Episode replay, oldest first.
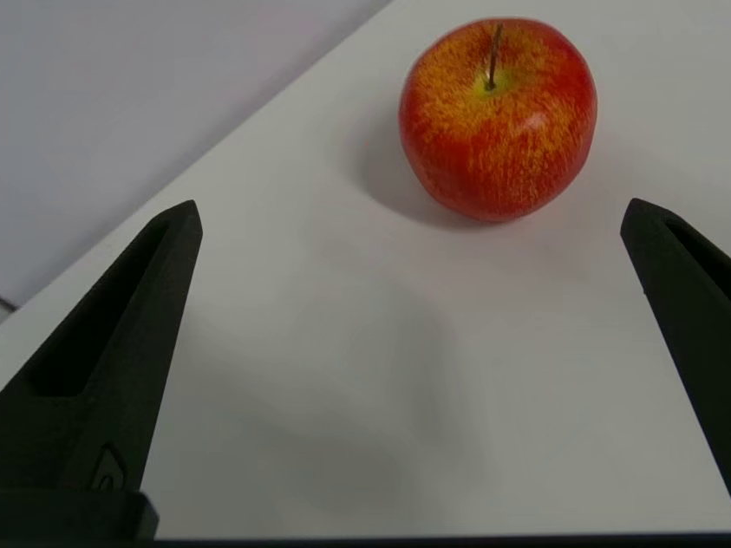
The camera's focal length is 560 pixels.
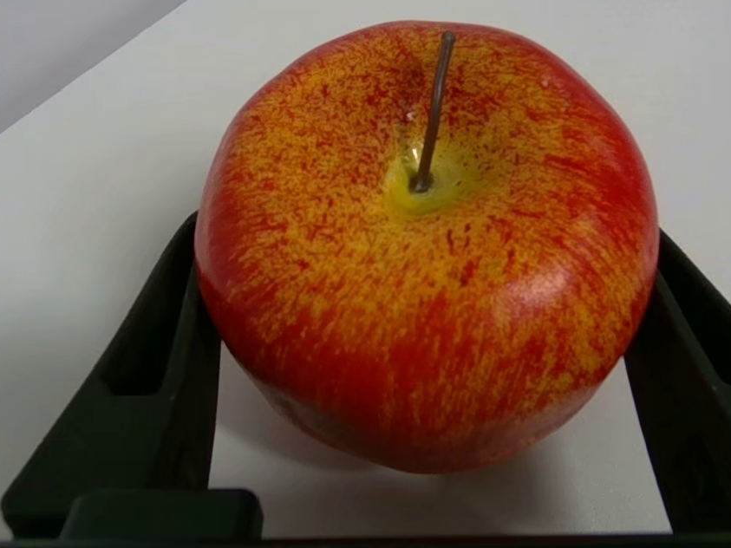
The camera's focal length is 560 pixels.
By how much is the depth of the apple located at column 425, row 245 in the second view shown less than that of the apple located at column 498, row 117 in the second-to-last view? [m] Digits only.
0.129
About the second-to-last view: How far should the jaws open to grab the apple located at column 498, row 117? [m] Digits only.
0.076
